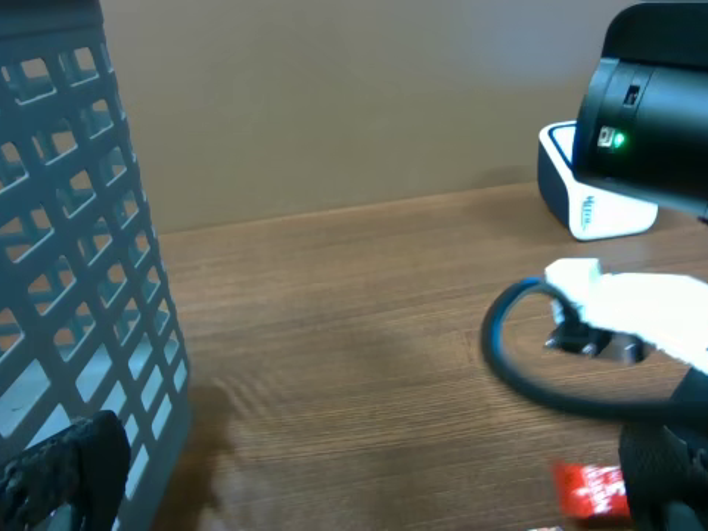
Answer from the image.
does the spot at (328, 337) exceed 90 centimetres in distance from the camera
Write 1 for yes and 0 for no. 0
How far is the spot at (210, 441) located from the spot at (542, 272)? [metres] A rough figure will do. 0.31 metres
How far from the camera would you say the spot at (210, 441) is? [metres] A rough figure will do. 0.32 metres
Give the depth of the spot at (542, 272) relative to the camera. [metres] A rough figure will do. 0.43 metres
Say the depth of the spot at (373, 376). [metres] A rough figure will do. 0.35 metres
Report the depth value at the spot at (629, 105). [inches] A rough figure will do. 6 inches
